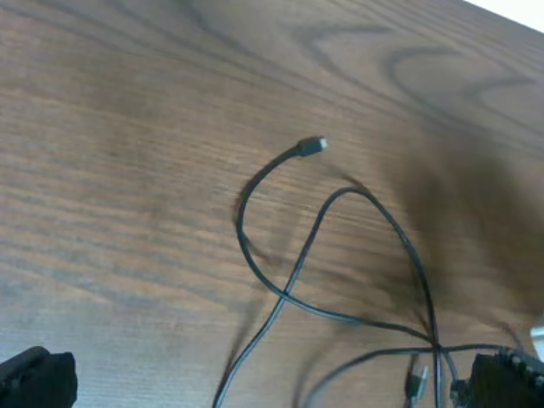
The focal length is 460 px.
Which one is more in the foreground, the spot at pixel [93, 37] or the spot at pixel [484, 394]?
The spot at pixel [484, 394].
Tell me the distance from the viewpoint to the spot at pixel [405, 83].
Approximately 45.5 centimetres.
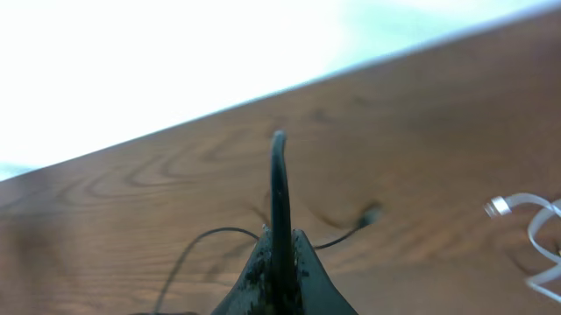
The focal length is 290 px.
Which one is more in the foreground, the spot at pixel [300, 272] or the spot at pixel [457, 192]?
The spot at pixel [300, 272].
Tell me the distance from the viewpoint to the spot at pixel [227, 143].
Approximately 57.2 centimetres.
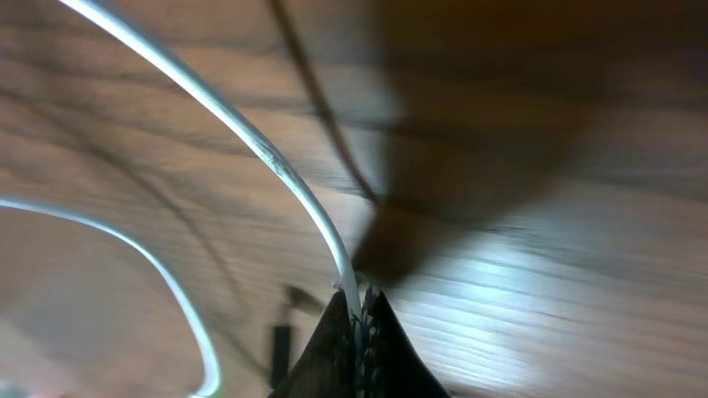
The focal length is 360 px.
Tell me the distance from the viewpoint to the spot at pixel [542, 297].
Approximately 8.1 centimetres.
